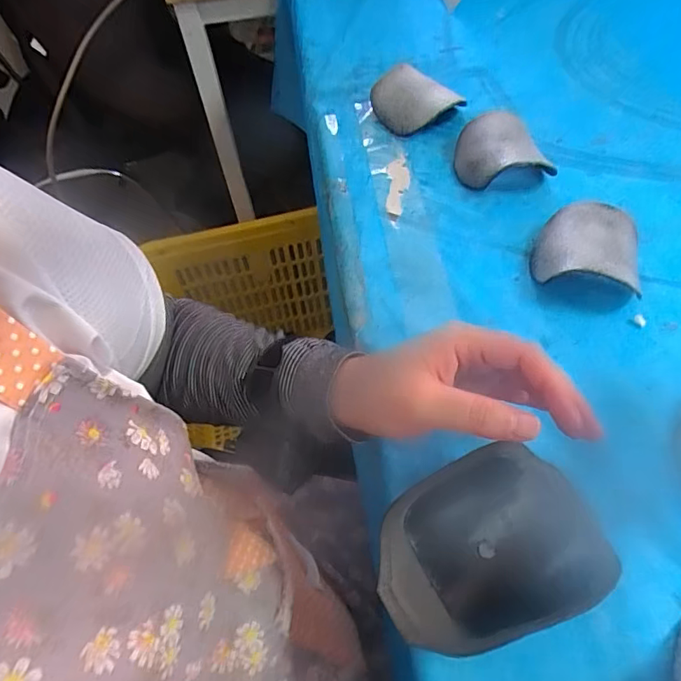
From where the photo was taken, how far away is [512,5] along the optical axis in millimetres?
722

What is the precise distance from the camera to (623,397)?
0.38m

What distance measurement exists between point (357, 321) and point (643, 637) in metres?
0.28

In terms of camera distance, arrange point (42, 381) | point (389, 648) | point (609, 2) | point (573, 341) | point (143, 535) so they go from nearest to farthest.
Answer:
point (42, 381) → point (143, 535) → point (573, 341) → point (389, 648) → point (609, 2)

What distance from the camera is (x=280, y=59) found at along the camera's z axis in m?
0.89

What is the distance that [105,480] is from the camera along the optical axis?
245mm

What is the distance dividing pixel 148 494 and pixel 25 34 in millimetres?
1089

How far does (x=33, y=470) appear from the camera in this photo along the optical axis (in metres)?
0.21

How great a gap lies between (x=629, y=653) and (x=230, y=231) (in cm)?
100.1

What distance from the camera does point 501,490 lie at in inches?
12.68

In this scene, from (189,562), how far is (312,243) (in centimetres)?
88.3

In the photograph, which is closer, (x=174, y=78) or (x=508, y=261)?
(x=508, y=261)

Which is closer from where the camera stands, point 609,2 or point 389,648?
point 389,648

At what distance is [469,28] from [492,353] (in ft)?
2.05

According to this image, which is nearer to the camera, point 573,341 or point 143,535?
point 143,535

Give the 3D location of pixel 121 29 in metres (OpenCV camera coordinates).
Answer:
(-0.403, -0.574, 0.939)

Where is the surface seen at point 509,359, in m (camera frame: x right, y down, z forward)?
(0.089, 0.010, 0.269)

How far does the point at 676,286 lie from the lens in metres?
0.44

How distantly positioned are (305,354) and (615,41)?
2.150ft

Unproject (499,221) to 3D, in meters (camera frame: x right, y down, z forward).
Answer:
(0.152, -0.114, 0.487)

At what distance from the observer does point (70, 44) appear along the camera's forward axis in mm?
922

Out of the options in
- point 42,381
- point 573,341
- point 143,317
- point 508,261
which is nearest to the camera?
point 42,381

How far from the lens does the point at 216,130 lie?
106.0cm
